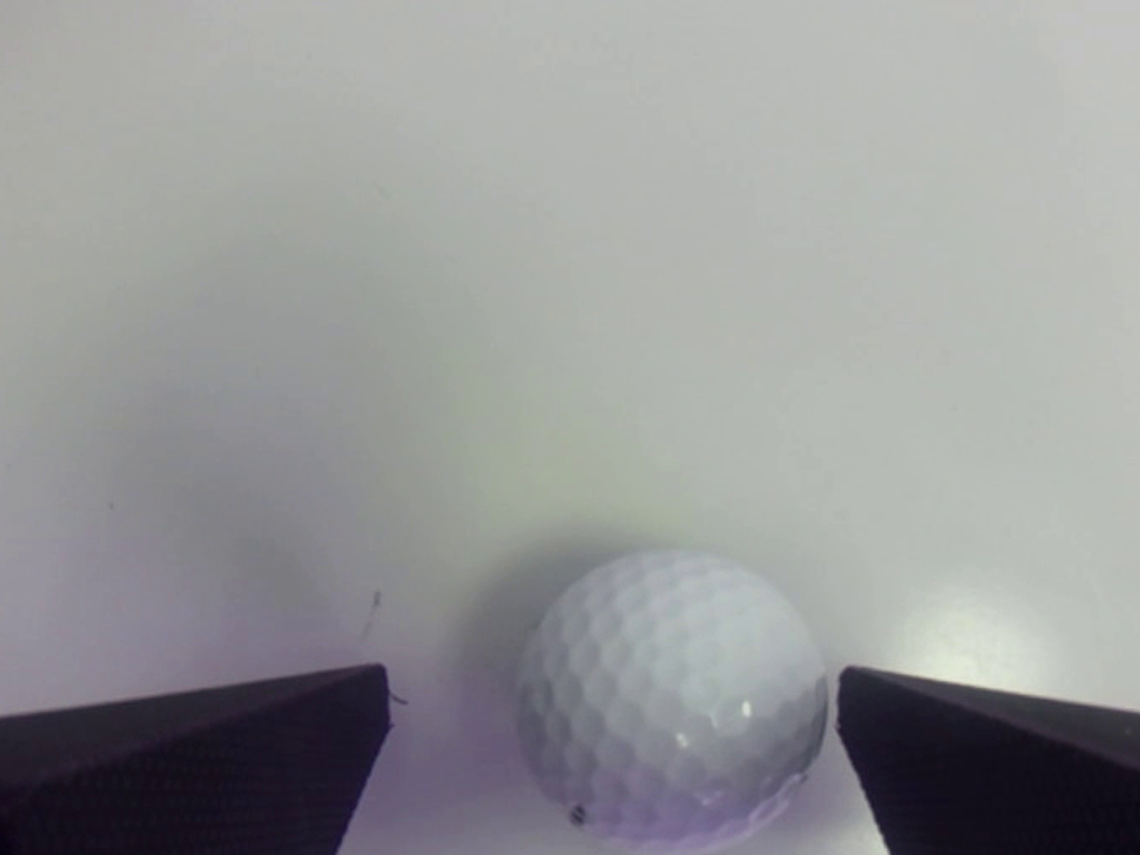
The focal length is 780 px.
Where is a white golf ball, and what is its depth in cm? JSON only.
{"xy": [670, 702], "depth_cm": 9.2}
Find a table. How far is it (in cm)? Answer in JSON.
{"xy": [655, 257], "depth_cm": 14.0}
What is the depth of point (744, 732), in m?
0.093
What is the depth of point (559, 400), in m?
0.136
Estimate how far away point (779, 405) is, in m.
0.135
